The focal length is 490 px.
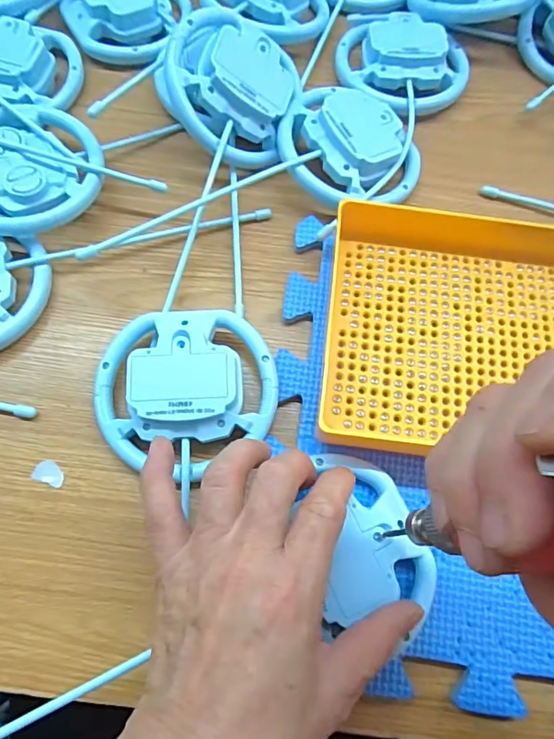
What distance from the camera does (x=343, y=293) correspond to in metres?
0.31

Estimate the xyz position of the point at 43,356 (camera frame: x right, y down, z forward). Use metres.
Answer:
(-0.146, -0.008, 0.310)

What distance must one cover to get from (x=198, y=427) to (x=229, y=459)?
0.06 m

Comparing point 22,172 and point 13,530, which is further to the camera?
point 22,172

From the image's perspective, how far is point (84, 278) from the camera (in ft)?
1.08

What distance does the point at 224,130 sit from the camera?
334mm

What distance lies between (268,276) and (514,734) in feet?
0.95

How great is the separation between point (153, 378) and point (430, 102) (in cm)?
31.0

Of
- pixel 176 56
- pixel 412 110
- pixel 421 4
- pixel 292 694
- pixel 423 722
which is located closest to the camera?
pixel 292 694

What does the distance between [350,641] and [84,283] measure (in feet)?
0.86

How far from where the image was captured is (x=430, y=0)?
414mm

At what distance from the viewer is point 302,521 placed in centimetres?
21.0

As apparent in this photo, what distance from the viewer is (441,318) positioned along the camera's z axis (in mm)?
307

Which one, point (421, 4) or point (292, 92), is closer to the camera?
point (292, 92)

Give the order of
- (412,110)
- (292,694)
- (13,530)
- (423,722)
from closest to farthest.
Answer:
(292,694)
(423,722)
(13,530)
(412,110)

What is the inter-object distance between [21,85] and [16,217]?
4.58 inches

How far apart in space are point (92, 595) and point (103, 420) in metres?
0.09

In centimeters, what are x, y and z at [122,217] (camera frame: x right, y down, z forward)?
(-11.2, -11.0, 35.7)

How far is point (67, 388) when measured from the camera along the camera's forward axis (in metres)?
0.30

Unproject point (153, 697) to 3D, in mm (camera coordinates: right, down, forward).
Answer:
(-47, 126, 190)

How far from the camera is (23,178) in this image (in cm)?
32.2

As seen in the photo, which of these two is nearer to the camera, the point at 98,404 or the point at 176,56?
the point at 98,404

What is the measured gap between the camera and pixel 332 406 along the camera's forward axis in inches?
11.18
